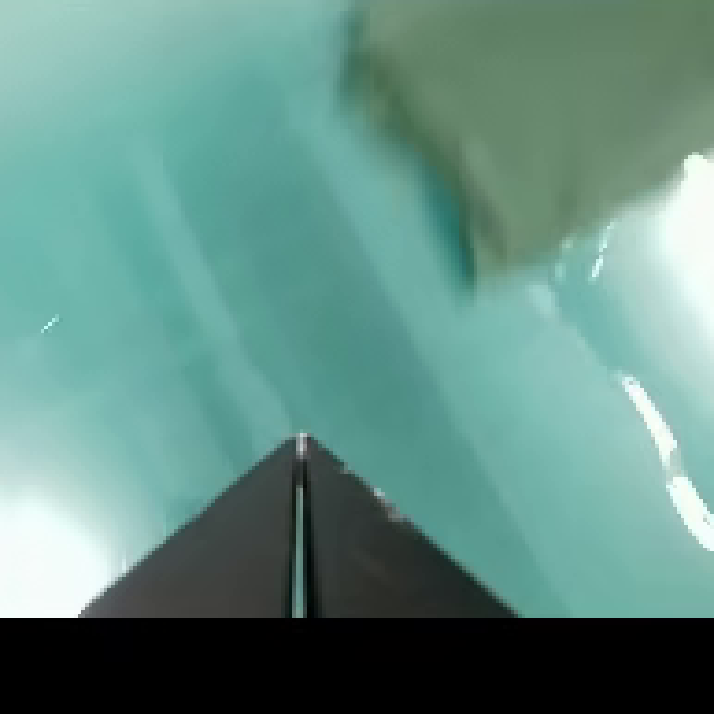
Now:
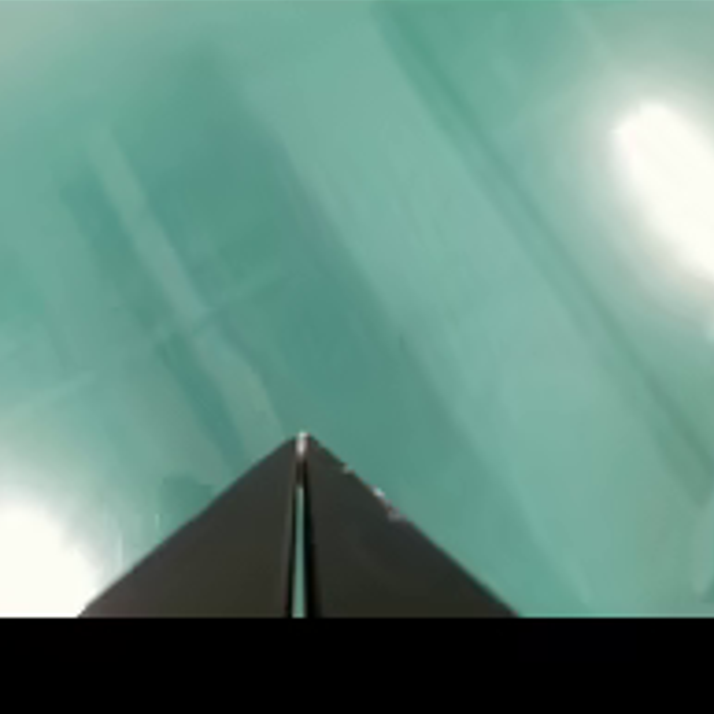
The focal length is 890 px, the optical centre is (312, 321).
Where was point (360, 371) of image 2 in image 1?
[430, 401]
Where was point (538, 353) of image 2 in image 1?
[606, 395]
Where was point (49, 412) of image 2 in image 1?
[125, 420]
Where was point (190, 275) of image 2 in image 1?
[269, 295]
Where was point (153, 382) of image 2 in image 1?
[227, 398]
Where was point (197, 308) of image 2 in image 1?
[274, 328]
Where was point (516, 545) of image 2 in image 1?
[575, 585]
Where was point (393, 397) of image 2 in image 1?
[462, 429]
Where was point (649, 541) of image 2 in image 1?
[709, 592]
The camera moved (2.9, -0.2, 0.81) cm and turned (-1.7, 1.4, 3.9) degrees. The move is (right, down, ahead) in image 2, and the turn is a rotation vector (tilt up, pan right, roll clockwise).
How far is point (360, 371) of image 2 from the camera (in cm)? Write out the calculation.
Same point in image 1: (430, 401)
Lens distortion: small
Without the rotation = (430, 401) rotated by (1.7, -1.4, -3.9) degrees = (412, 367)
Disparity in x = 412 - 360 = 52 px
Pixels from centre = 412 - 312 = 100 px
Depth = (focal length · move right - pixels from centre · move ahead) / disparity = (890 · 2.9 - 100 · 0.81) / 52 = (2581 - 81) / 52 = 2500 / 52 = 48.1 cm
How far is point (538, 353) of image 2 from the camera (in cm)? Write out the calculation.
Same point in image 1: (606, 395)
Lens distortion: small
Without the rotation = (606, 395) rotated by (1.7, -1.4, -3.9) degrees = (585, 349)
Disparity in x = 585 - 538 = 47 px
Pixels from centre = 585 - 312 = 273 px
Depth = (focal length · move right - pixels from centre · move ahead) / disparity = (890 · 2.9 - 273 · 0.81) / 47 = (2581 - 221.13) / 47 = 2359.87 / 47 = 50.2 cm
